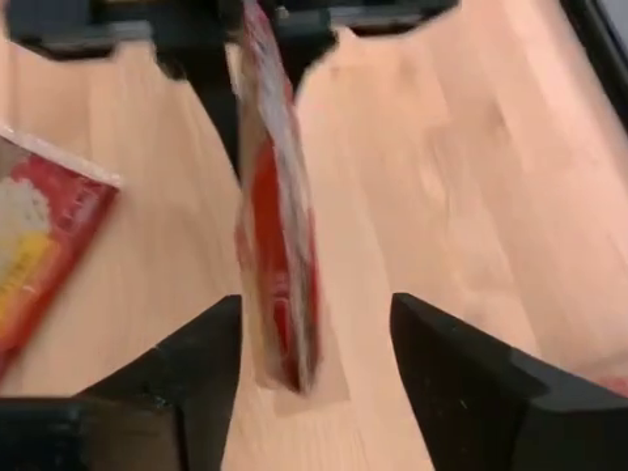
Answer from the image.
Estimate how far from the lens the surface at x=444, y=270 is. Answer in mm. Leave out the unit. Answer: 307
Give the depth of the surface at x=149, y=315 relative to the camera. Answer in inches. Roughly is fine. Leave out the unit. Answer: 10
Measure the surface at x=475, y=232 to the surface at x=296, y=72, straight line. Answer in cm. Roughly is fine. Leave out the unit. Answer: 20
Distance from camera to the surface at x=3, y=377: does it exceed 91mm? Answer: yes
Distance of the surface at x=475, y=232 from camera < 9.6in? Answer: no
